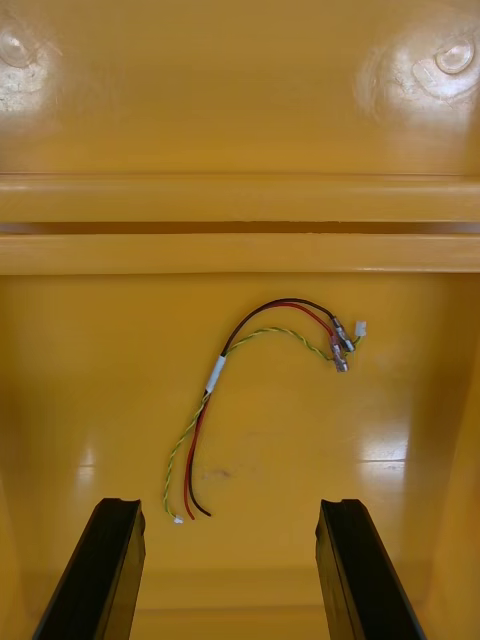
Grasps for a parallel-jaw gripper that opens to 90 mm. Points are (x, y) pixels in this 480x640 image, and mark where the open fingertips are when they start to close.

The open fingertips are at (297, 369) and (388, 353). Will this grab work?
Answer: Yes

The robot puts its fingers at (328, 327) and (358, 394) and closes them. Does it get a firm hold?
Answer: No

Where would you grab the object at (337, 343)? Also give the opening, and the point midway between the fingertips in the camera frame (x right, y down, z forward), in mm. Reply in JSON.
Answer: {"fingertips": [[312, 348], [371, 344]], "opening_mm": 35, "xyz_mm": [64, 16, 231]}

